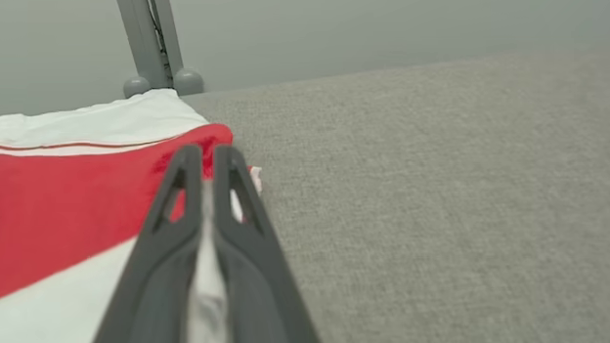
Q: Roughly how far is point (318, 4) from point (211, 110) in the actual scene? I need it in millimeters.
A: That's roughly 321 mm.
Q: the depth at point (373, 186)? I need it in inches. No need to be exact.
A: Roughly 9 in from the viewpoint.
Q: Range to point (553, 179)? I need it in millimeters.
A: I'd say 243 mm.
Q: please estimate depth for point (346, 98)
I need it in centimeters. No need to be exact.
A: I'd estimate 32 cm.
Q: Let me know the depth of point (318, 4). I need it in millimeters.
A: 585 mm, roughly.
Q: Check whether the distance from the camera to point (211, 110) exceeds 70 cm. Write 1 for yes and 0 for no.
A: 0
